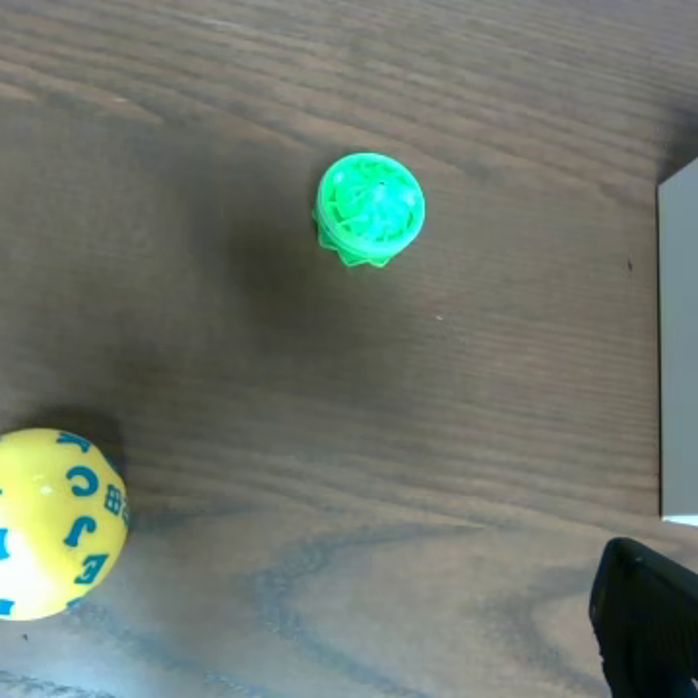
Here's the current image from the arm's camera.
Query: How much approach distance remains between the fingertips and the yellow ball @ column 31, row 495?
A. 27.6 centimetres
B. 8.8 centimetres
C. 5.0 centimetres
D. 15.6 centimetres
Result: B
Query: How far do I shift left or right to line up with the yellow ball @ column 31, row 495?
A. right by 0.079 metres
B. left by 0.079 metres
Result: B
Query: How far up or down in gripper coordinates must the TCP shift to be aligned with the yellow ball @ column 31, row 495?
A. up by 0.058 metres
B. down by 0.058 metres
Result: B
